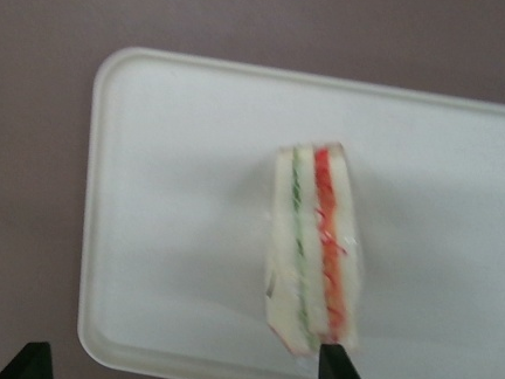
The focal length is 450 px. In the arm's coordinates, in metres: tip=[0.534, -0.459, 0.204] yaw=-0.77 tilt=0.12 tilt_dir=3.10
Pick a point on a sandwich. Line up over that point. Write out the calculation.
Sandwich: pixel (312, 256)
Where the gripper would land: (228, 209)
Error right in the image ≈ 0.058 m
Error up in the image ≈ -0.011 m
Image right, in the arm's axes = (cos(yaw), sin(yaw)) = (cos(-0.77), sin(-0.77)) = (0.718, -0.696)
Image up, in the arm's axes = (-sin(yaw), cos(yaw)) = (0.696, 0.718)
Move = error right · image right + error up · image up = 0.058 · (0.718, -0.696) + (-0.011) · (0.696, 0.718) = (0.034, -0.048) m
New position = tip + move = (0.534, -0.459) + (0.034, -0.048) = (0.568, -0.507) m
Length of the move = √(0.034² + (-0.048)²) = 0.059 m
Lined up before the move (within 0.02 m)? 0.059 ≥ 0.02, so no
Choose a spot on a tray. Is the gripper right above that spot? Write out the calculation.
Tray: pixel (174, 211)
Where the gripper would land: (228, 209)
Error right in the image ≈ -0.042 m
Error up in the image ≈ -0.002 m
Image right, in the arm's axes = (cos(yaw), sin(yaw)) = (cos(-0.77), sin(-0.77)) = (0.718, -0.696)
Image up, in the arm's axes = (-sin(yaw), cos(yaw)) = (0.696, 0.718)
Move = error right · image right + error up · image up = -0.042 · (0.718, -0.696) + (-0.002) · (0.696, 0.718) = (-0.032, 0.028) m
New position = tip + move = (0.534, -0.459) + (-0.032, 0.028) = (0.502, -0.431) m
Length of the move = √((-0.032)² + 0.028²) = 0.043 m
Lined up (within 0.02 m)? 0.043 ≥ 0.02, so no
